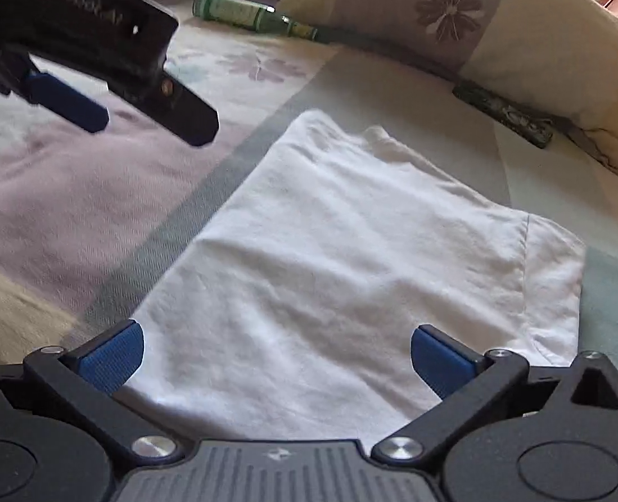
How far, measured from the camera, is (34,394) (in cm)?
7.3

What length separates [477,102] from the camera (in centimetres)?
54.5

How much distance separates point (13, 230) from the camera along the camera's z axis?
21.2 centimetres

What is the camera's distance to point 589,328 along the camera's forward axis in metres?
0.253

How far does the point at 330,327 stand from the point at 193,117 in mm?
118

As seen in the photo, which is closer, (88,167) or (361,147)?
(88,167)

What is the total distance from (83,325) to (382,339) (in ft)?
0.493

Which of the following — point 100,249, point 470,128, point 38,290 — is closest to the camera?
point 38,290

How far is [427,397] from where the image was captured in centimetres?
19.0

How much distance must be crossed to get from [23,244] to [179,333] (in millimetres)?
117

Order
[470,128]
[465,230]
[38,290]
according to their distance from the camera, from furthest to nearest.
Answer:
[470,128]
[465,230]
[38,290]

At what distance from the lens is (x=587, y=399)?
7.5cm

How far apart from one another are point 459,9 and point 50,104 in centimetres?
59.4

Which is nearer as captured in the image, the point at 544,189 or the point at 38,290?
the point at 38,290

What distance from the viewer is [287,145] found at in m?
0.293

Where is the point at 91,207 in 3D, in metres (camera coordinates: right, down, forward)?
(-0.139, -0.027, 0.242)

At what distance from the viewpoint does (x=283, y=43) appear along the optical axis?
0.578 meters

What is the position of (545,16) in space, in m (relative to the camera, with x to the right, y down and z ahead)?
(0.386, -0.364, 0.513)

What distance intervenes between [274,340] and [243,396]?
1.33 inches

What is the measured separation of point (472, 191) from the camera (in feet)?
1.075

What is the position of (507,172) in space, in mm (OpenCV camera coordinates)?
(213, -80, 407)

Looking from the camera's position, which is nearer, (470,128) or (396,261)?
(396,261)

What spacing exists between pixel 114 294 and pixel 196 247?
51 mm
